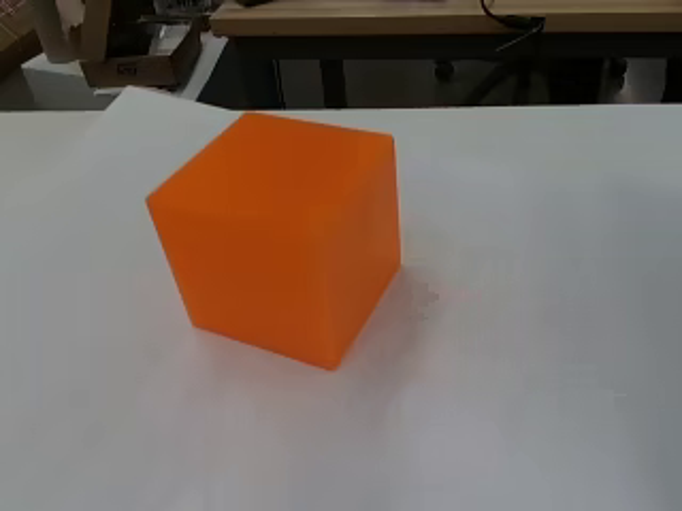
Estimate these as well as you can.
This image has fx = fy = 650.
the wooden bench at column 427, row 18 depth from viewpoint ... 99.6 cm
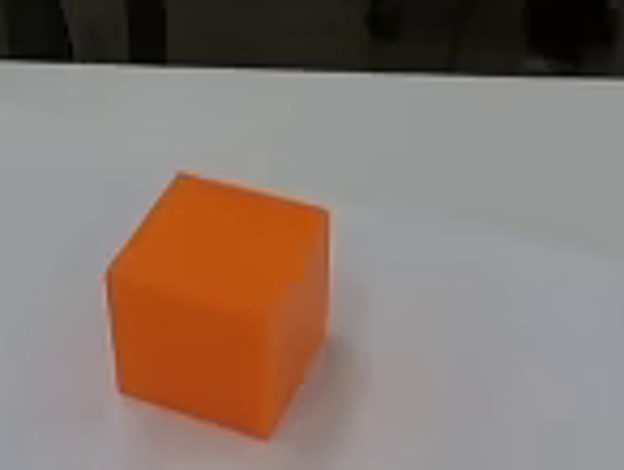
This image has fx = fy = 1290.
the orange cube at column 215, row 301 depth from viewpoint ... 35.0 cm
